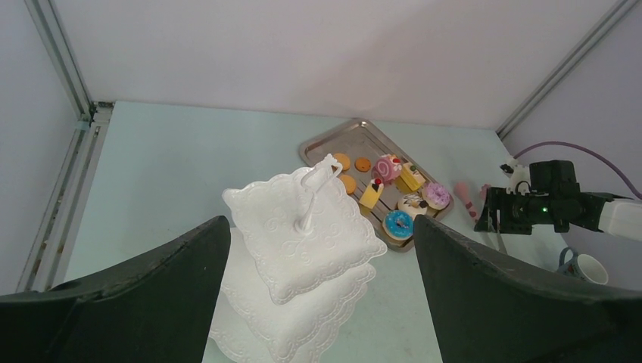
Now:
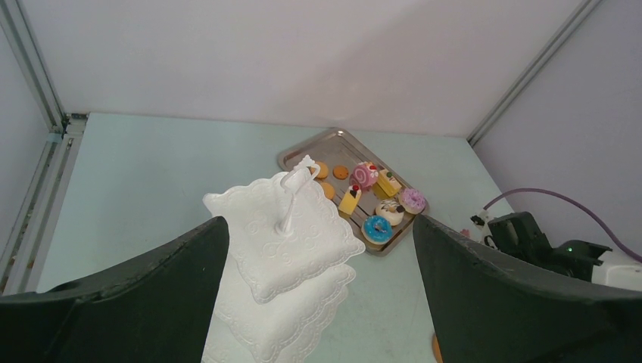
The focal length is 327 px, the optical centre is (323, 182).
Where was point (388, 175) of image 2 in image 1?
[412, 168]
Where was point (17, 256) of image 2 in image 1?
[48, 241]
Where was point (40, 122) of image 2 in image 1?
[69, 110]
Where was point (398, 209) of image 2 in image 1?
[421, 204]
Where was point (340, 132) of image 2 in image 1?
[363, 123]
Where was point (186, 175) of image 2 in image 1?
[208, 164]
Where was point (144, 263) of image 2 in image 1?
on the gripper
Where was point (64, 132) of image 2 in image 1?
[92, 120]
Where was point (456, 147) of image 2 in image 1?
[484, 140]
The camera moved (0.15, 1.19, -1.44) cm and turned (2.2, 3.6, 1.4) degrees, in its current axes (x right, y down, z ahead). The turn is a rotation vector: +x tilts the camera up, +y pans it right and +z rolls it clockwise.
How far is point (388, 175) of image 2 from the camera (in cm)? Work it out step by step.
Same point in image 1: (412, 168)
Lens distortion: small
With the camera's turn undone = (412, 168) rotated by (-2.2, -3.6, -1.4) degrees = (390, 179)
Disparity in y = 179 − 175 = 4 px, too small to triangulate
Depth ≈ 85.2 cm
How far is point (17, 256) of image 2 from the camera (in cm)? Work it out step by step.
Same point in image 1: (48, 241)
Lens distortion: small
With the camera's turn undone = (48, 241) rotated by (-2.2, -3.6, -1.4) degrees = (10, 265)
Disparity in y = 265 − 256 = 9 px, too small to triangulate
Depth ≈ 55.0 cm
